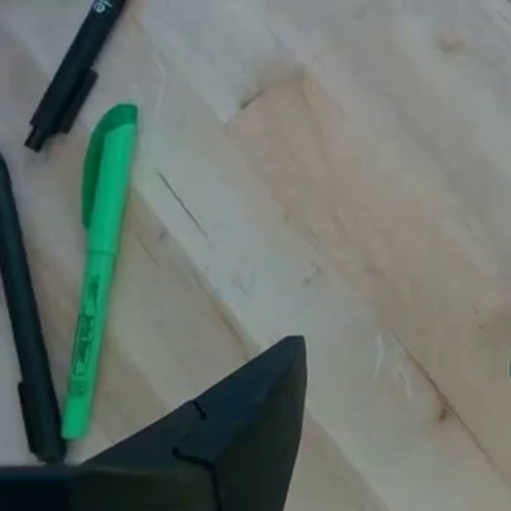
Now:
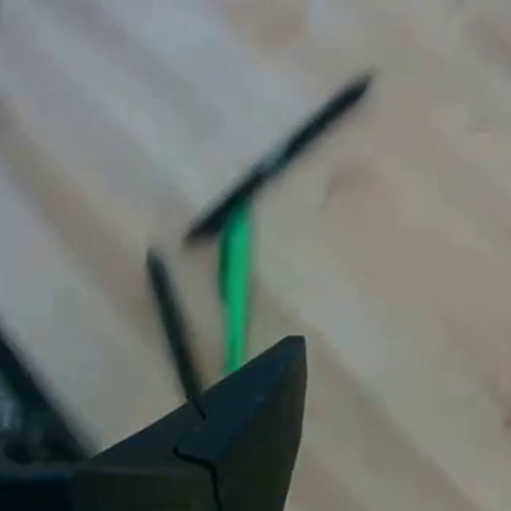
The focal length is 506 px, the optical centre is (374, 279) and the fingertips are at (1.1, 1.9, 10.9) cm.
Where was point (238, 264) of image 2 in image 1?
[111, 185]
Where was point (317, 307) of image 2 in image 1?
[214, 250]
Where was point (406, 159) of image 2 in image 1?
[351, 74]
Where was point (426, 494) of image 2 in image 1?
[329, 493]
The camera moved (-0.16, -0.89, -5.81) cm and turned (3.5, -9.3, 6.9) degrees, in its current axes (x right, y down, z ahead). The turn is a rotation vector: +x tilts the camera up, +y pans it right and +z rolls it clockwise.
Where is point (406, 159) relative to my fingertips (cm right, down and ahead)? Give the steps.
In image 1: (351, 74)
Lens distortion: small
With the camera's turn undone = (351, 74) rotated by (-3.5, 9.3, -6.9) degrees = (411, 108)
Shift in y = 108 - 159 = -51 px
Pixels from centre = 108 - 279 = -171 px
Depth = (focal length · move down - pixels from centre · move ahead) / shift = (506 · (-0.89) - (-171) · (-5.81)) / (-51) = (-450.34 - 993.51) / (-51) = -1443.85 / (-51) = 28.3 cm
Right of the camera = (x - centre x) · depth / focal length = (406 - 374) · 28.3 / 506 = 1.8 cm
Down from the camera = (y - centre y) · depth / focal length = (159 - 279) · 28.3 / 506 = -6.7 cm
From the fingertips = (right, down, depth) - fingertips = (1.8, -6.7, 28.3) - (1.1, 1.9, 10.9) = (0.7, -8.6, 17.4) cm
Between the fingers? no
